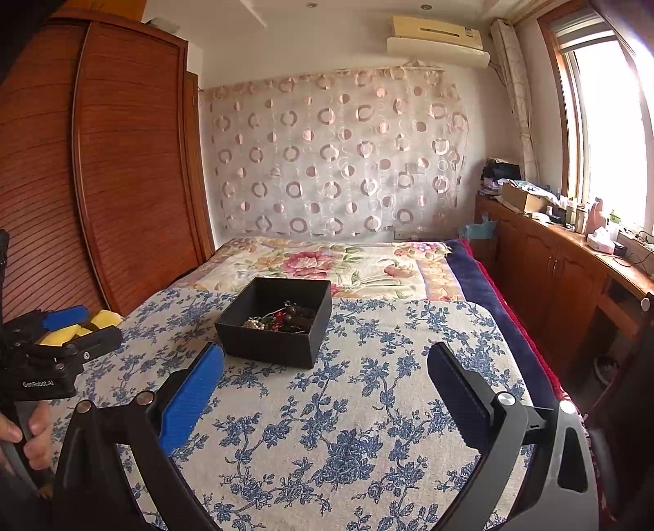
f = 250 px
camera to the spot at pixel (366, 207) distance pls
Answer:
Roughly 207 cm.
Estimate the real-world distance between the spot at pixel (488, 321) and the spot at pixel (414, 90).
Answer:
roughly 205 cm
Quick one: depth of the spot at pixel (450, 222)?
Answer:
It's 197 cm away.
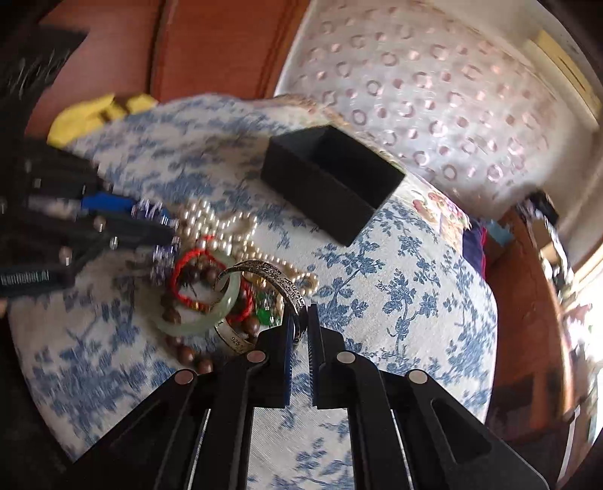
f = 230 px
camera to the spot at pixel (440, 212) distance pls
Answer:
Roughly 103 cm.
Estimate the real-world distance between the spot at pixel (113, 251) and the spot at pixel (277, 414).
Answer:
roughly 18 cm
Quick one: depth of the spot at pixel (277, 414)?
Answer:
It's 13 cm away.
